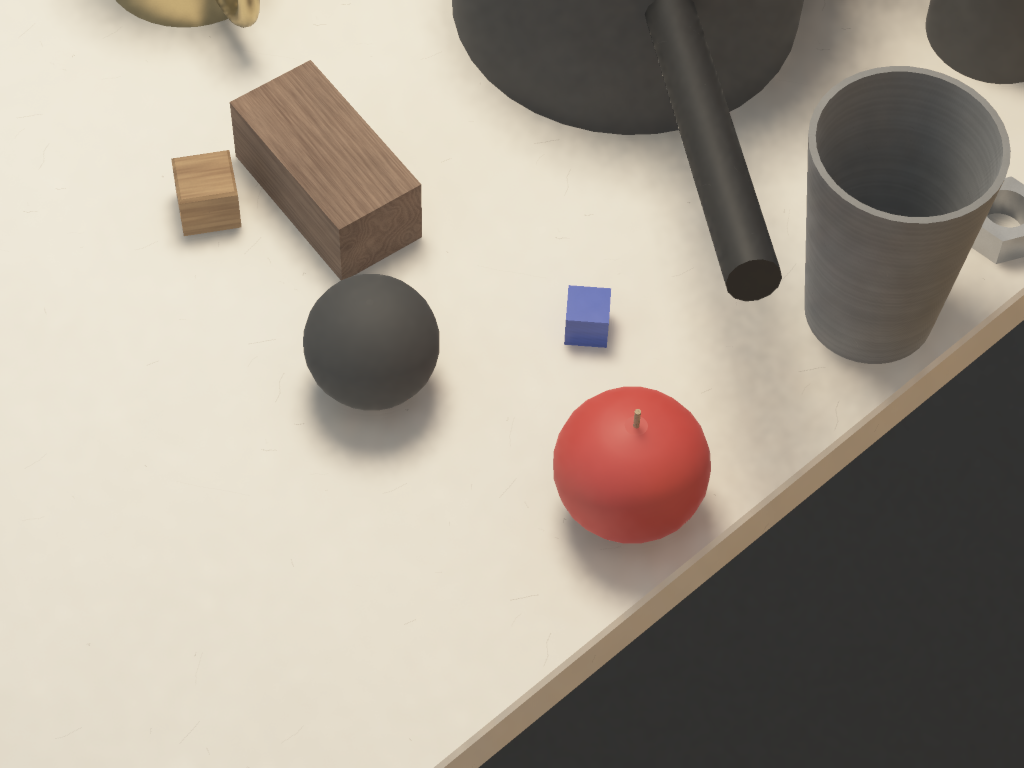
Could you work out the distance between the cube at (206, 192) and the cup at (902, 170), in m? approx. 0.298 meters
Find the depth of the ball at (371, 342). Use m. approx. 1.011 meters
Say how far the ball at (371, 342) is from the spot at pixel (417, 294). Use m. approx. 0.034 meters
Has the cube at (206, 192) got more than 0.5 meters of space between it and the camera? yes
Camera-to-cup at (902, 170) range, in m? approx. 1.055 meters
How far does the nut at (999, 236) lie from the point of view of this shot, in m? approx. 1.091 meters
Which sits further from the lens, the spot at pixel (375, 284) or the spot at pixel (994, 477)? the spot at pixel (994, 477)
Tell me the distance from the viewpoint to the spot at pixel (345, 91). Use m. approx. 1.151 meters
